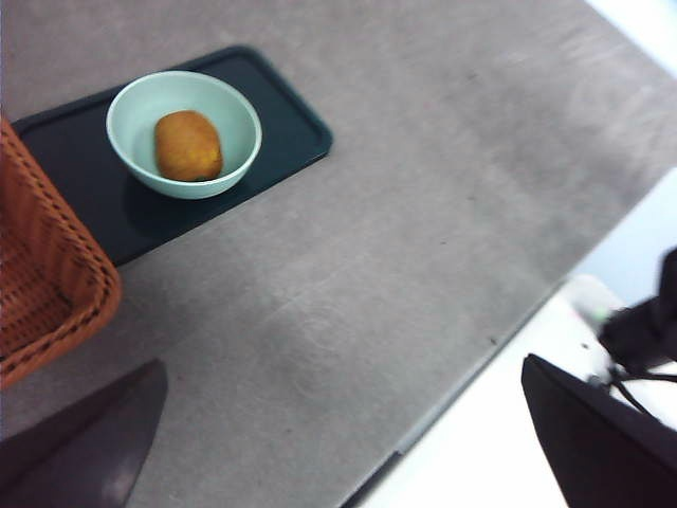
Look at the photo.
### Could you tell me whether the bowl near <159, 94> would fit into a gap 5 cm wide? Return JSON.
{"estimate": false}

